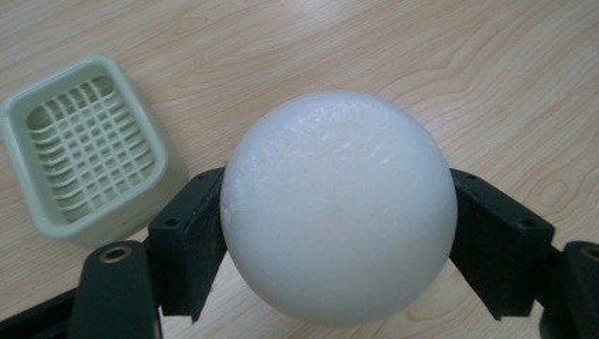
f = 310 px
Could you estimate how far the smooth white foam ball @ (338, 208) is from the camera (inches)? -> Roughly 2.8 inches from the viewpoint.
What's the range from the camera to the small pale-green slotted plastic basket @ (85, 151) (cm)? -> I'd say 20.8 centimeters.
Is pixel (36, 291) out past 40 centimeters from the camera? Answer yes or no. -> no
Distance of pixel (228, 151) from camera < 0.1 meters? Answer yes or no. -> no
